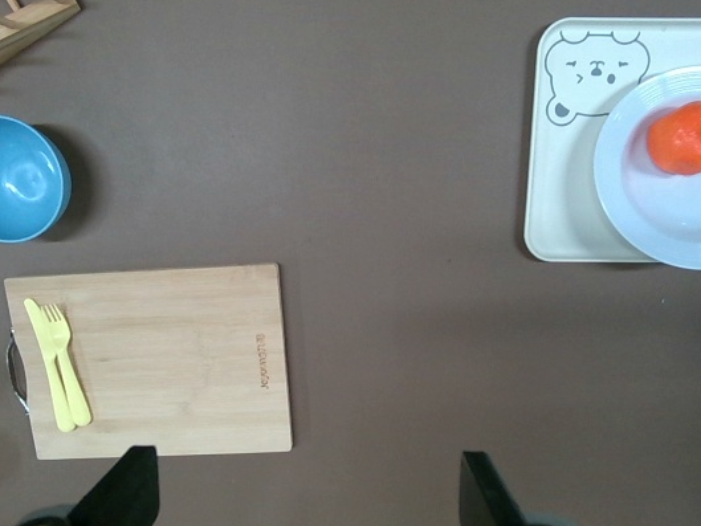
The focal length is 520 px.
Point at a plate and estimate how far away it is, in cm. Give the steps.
Pixel: (699, 220)
Endpoints: (677, 69), (677, 265)
Apparent size = 265 − 69 = 196 px
True size ≈ 21.9 cm
Distance = focal length × true size ÷ apparent size = 520 × 21.9 ÷ 196 = 58.1 cm
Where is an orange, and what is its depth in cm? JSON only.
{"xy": [689, 139], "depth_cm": 52.5}
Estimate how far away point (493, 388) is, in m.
0.641
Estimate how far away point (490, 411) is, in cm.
64.7
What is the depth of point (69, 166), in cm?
59.7
